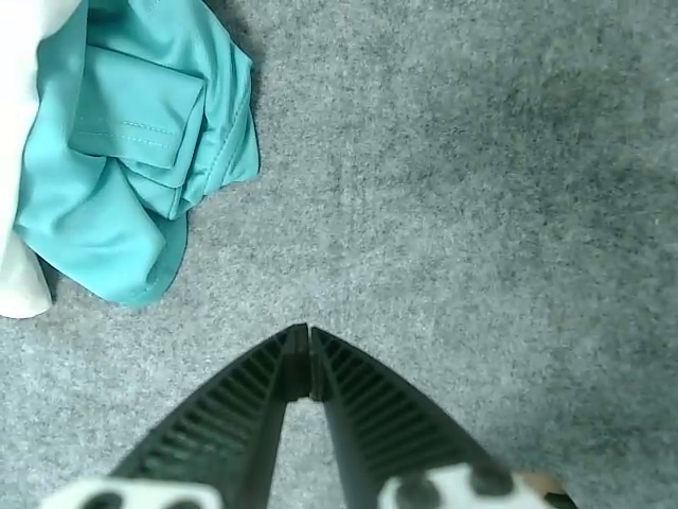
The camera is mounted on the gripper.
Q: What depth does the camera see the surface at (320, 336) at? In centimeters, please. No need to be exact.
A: 13 centimeters
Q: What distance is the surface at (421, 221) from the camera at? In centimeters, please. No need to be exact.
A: 24 centimeters
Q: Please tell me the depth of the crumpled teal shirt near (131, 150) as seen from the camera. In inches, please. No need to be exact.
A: 9 inches
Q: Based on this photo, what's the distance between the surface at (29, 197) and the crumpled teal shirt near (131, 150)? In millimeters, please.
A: 49 millimeters
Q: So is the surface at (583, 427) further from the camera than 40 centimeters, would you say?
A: no
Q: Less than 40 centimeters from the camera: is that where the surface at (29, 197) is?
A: yes
